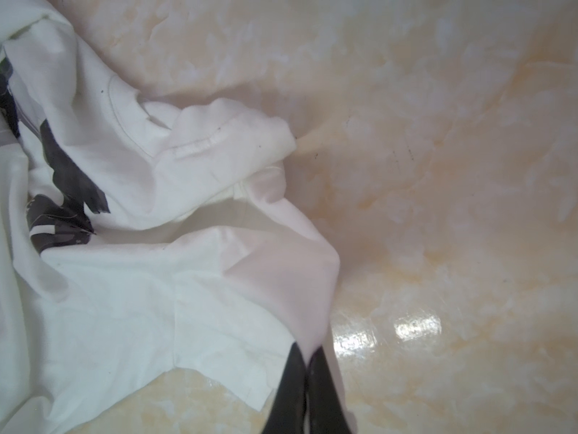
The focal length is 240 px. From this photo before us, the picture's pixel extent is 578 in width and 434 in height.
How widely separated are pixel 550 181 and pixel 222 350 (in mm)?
256

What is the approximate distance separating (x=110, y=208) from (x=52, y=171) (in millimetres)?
72

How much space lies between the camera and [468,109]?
0.154 metres

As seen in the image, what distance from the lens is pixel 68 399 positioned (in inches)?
9.50

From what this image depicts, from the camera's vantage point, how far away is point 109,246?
0.640 ft

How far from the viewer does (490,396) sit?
15.3 centimetres

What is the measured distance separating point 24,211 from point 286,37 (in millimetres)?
256

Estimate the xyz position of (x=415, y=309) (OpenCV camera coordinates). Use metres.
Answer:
(0.089, 0.060, 0.164)

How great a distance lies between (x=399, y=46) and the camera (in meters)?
0.165

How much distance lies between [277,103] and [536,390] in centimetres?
25.4

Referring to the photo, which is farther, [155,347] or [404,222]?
[155,347]

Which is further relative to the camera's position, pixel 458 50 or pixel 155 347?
pixel 155 347

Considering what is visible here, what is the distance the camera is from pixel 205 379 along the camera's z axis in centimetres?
20.6

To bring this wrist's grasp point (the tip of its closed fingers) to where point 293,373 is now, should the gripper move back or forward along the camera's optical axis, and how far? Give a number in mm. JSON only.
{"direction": "back", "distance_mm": 19}

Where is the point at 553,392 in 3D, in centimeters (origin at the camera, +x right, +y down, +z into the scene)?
(16.9, 10.5, 14.4)

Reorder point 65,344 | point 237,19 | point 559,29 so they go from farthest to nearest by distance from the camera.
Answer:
point 65,344, point 237,19, point 559,29

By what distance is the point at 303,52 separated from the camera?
18.2 centimetres

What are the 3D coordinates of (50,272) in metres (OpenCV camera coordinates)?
(-0.197, 0.043, 0.215)

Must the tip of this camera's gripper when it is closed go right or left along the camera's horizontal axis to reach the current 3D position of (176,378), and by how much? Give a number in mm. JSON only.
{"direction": "left", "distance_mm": 100}

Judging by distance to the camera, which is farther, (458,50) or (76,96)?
(76,96)

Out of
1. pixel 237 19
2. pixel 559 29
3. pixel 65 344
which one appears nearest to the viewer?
pixel 559 29

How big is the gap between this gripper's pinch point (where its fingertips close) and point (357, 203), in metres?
0.108

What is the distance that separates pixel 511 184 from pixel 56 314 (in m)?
0.382

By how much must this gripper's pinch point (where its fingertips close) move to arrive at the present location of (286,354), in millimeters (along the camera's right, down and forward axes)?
(-7, 41, 78)

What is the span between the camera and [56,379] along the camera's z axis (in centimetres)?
24.4

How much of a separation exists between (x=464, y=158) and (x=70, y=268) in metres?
0.303

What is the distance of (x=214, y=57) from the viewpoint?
7.89 inches
